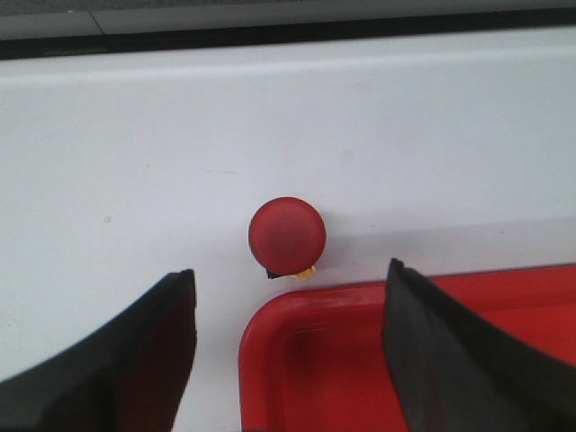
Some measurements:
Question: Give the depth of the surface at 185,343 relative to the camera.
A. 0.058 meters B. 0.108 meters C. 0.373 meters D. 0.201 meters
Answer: B

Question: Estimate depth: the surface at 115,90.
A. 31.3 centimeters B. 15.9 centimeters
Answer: A

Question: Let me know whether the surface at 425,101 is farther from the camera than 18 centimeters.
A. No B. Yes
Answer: B

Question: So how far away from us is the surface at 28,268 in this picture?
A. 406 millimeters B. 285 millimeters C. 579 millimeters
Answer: B

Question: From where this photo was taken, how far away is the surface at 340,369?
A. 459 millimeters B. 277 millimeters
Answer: B

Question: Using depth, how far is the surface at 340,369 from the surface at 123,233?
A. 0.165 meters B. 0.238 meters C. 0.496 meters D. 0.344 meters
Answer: A

